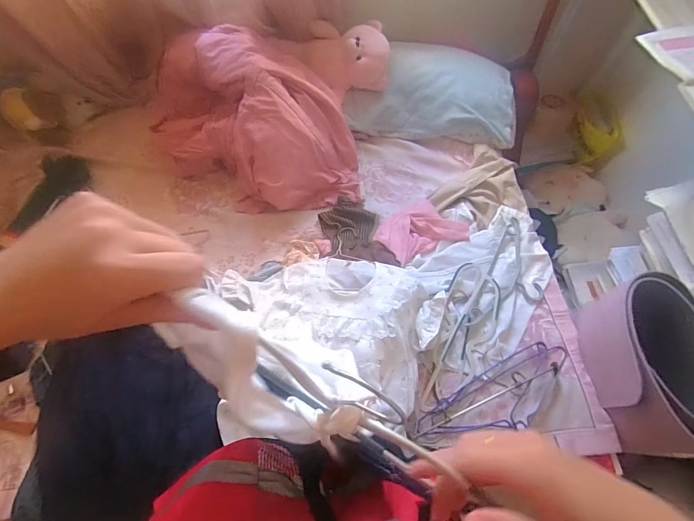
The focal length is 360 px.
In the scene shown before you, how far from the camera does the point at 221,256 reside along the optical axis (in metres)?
1.134

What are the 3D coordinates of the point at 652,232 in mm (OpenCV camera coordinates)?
(826, -76, 962)

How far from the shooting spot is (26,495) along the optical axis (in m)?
0.833

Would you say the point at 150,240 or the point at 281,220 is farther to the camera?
the point at 281,220

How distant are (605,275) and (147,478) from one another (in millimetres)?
1463

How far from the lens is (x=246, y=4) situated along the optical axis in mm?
1114

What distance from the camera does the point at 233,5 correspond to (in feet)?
3.661

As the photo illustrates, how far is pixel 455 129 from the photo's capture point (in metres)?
1.216

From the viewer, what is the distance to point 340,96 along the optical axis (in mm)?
1228

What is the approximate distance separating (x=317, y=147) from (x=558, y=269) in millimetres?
1037

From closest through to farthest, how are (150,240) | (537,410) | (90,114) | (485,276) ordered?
(150,240) < (537,410) < (485,276) < (90,114)

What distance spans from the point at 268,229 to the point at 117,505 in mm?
779

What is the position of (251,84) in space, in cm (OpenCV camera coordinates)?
(-27.6, -50.5, 102.3)

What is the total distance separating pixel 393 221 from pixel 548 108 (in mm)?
1067

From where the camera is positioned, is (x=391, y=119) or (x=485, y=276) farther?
(x=391, y=119)

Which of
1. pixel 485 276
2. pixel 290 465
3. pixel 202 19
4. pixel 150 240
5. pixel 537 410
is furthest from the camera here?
pixel 202 19

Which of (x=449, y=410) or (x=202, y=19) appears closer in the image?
(x=449, y=410)

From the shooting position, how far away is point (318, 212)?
1.149 m

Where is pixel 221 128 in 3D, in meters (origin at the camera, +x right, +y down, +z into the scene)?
(-0.384, -0.401, 1.083)

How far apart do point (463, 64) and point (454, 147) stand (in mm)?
257

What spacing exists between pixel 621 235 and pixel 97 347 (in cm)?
186.2

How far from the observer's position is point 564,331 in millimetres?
965

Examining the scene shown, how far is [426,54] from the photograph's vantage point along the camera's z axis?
45.74 inches
